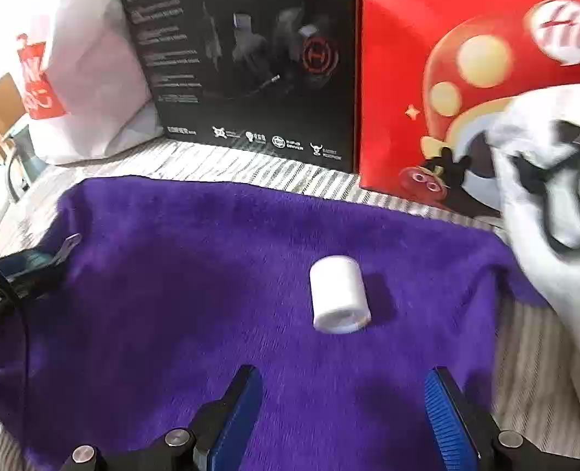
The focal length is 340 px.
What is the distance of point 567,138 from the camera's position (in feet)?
0.28

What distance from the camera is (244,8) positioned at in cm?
19.0

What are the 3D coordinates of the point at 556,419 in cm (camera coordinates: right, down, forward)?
(14.8, 10.0, 12.3)

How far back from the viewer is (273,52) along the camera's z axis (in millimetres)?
210

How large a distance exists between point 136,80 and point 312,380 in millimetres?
312

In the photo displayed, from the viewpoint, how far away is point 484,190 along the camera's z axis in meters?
0.18

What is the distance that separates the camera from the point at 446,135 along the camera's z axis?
0.17 m

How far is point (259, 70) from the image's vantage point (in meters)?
0.23

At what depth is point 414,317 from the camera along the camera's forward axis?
0.572ft

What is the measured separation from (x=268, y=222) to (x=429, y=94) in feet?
0.40

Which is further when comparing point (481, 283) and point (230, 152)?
point (230, 152)

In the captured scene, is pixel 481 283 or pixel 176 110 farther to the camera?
pixel 176 110

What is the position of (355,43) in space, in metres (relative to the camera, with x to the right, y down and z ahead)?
(0.034, -0.119, 0.180)

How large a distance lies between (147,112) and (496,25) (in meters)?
0.32

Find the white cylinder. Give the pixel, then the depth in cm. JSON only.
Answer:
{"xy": [341, 295], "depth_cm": 16.2}

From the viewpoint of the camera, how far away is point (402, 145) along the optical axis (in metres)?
0.20

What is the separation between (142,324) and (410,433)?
173mm

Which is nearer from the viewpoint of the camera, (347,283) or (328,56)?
(347,283)
